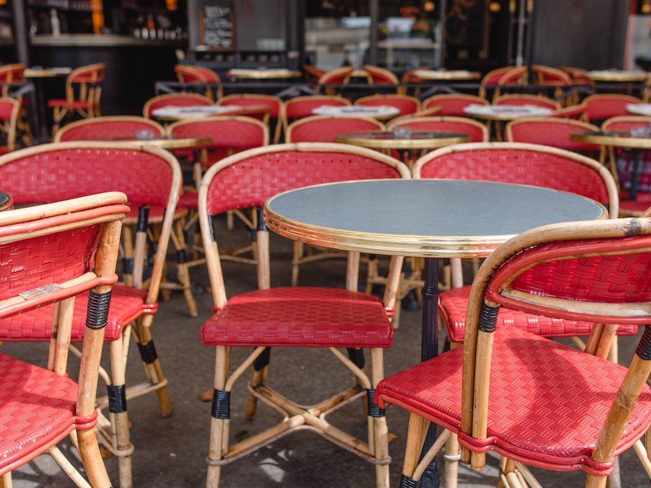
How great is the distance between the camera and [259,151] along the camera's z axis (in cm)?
204

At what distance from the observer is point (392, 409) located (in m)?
2.24

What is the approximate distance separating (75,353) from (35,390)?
22.7 inches

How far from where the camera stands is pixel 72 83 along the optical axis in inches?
396

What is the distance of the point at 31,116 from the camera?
341 inches

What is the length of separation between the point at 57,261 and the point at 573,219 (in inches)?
39.1

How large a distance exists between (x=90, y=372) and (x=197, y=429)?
0.97 meters

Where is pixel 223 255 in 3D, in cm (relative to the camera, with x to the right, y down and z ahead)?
(-52, 6, 357)

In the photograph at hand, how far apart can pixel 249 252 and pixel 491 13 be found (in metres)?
10.7

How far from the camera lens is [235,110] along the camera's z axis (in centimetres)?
446

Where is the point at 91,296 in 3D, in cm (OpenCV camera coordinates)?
(-40, 9, 121)

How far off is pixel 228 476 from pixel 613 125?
2.90 m

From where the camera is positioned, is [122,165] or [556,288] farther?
[122,165]

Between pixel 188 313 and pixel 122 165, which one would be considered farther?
pixel 188 313

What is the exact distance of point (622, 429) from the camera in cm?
105

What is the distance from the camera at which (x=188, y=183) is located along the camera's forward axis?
553 cm

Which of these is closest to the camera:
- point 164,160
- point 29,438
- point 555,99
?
point 29,438

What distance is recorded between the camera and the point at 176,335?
2.90 m

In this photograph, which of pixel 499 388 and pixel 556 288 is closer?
pixel 556 288

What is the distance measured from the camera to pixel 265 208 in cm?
158

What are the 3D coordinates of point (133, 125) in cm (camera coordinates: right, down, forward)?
(-99, -61, 362)

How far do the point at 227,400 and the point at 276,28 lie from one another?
9694mm

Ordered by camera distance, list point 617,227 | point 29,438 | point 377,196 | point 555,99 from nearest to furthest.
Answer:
point 617,227 < point 29,438 < point 377,196 < point 555,99
